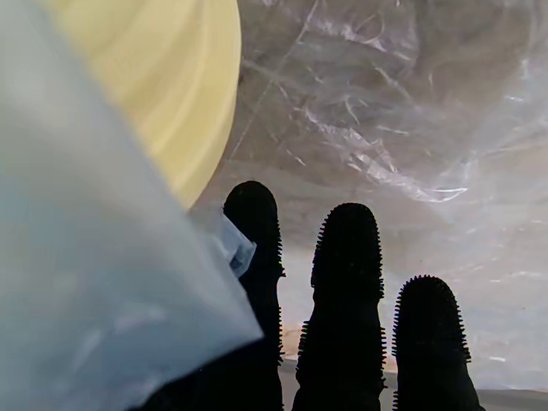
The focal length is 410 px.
Let me know the depth of pixel <264, 38>. Answer in centimeters.
Answer: Pixel <264, 38> sits about 11.1 centimeters away.
Find the distance between pixel <346, 124> and the camera. Answer in centimeters.
Answer: Maybe 13.1 centimeters.
depth of pixel <479, 276>
Answer in centimeters.
Answer: Its depth is about 19.6 centimeters.
Checking: how far is pixel <507, 395> from my camera right now? Answer in centimeters.
Answer: Somewhere near 37.0 centimeters.
How far away does pixel <534, 181> sit from the point where this was shot? Answer in centimeters.
Answer: 13.9 centimeters from the camera.
Less than 20 centimeters from the camera: is that where pixel <526, 18> is?
Answer: Yes.
